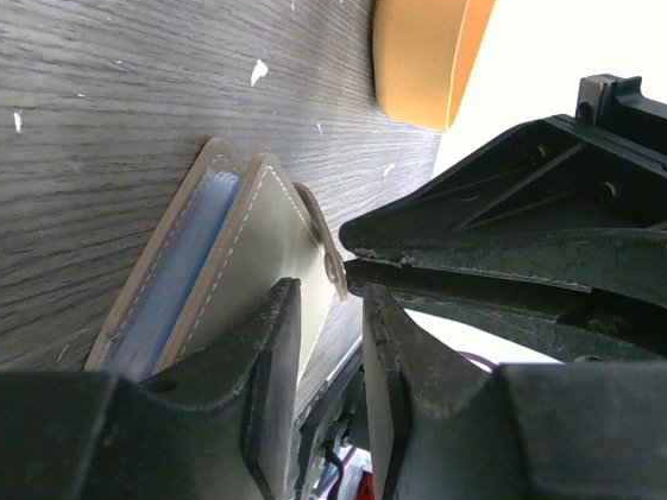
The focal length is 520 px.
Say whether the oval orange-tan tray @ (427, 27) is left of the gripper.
no

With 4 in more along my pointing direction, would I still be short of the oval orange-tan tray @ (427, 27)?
yes

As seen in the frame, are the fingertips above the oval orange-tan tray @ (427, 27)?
no

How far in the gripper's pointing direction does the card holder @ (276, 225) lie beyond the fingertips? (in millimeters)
8 mm

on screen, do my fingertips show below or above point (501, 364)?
above

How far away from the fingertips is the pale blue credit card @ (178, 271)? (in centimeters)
4.5 cm

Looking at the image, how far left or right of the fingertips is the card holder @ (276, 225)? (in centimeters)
left: 1.4 cm

